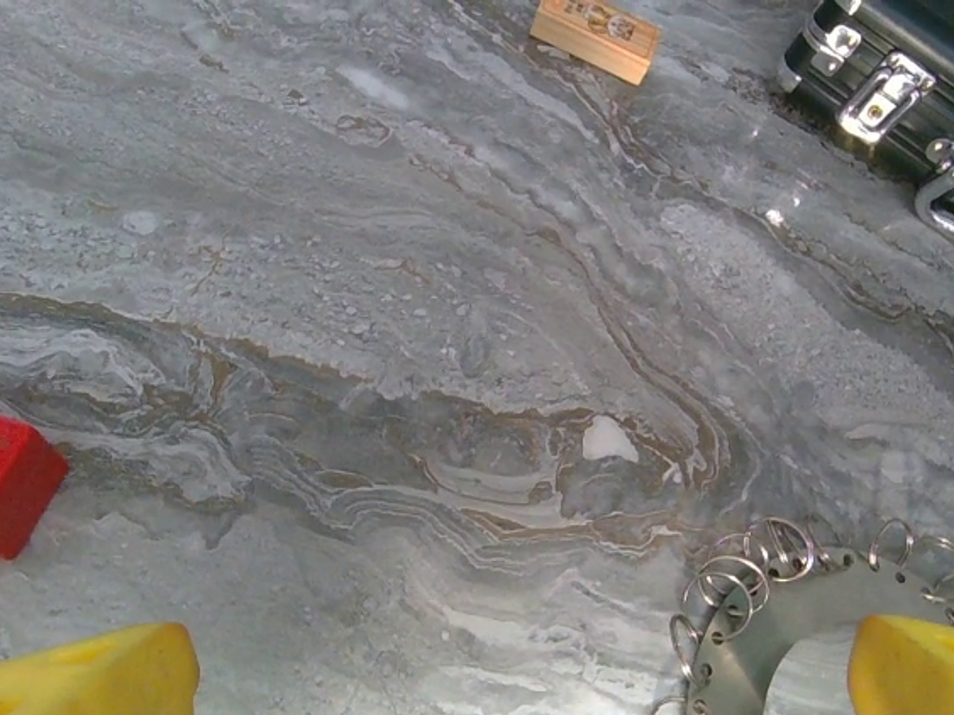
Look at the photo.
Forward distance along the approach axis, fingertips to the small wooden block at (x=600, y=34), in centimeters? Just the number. 30
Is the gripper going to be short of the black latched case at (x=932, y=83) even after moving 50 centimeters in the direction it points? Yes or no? no
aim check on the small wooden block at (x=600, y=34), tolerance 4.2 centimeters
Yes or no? no
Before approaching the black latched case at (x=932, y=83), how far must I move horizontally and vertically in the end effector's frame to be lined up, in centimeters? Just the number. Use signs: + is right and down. 19, -8
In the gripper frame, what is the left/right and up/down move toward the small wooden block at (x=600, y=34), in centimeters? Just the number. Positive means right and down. 4, -10
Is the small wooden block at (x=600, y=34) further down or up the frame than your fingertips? up
